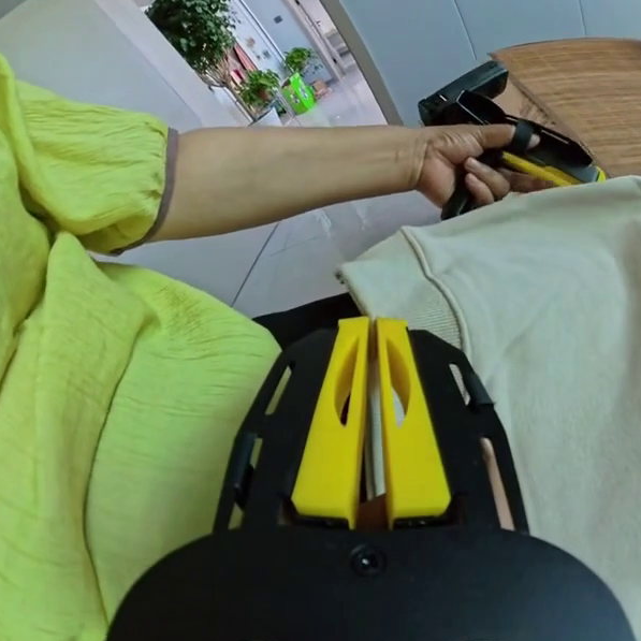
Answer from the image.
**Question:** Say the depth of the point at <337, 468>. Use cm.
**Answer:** 6.5

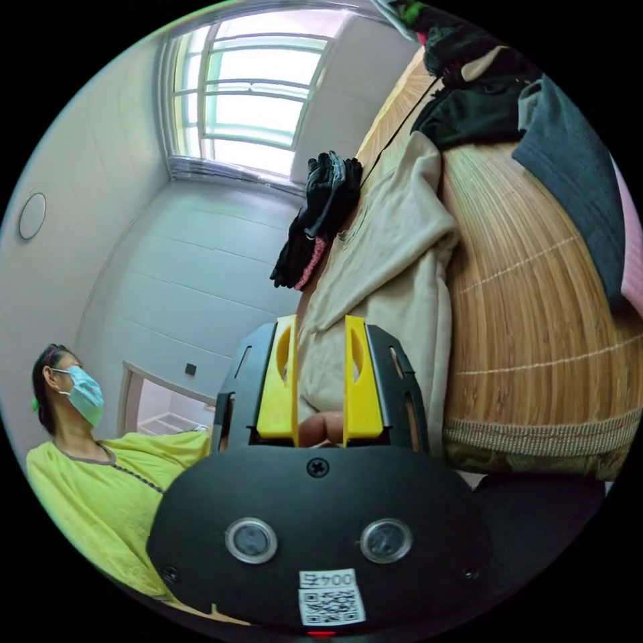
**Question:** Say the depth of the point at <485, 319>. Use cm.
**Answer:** 8.8

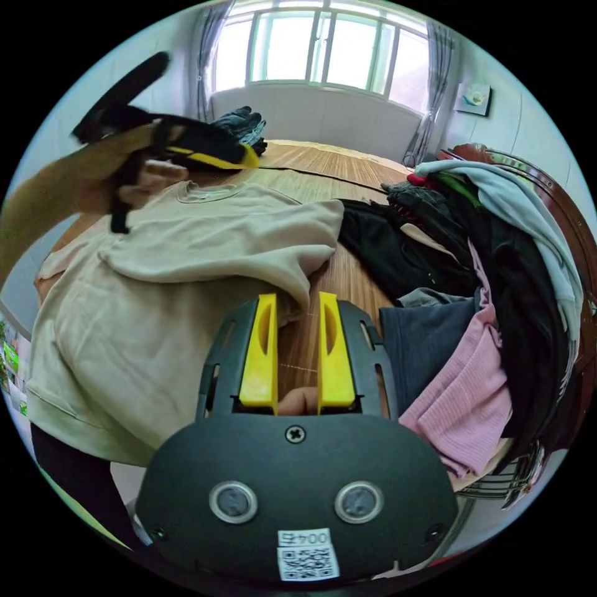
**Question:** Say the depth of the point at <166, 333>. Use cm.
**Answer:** 14.5

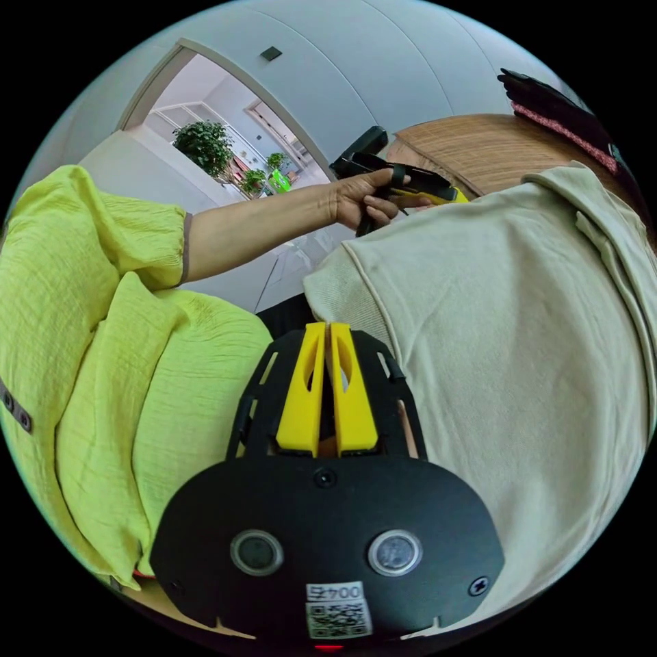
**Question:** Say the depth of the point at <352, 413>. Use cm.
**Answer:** 6.8

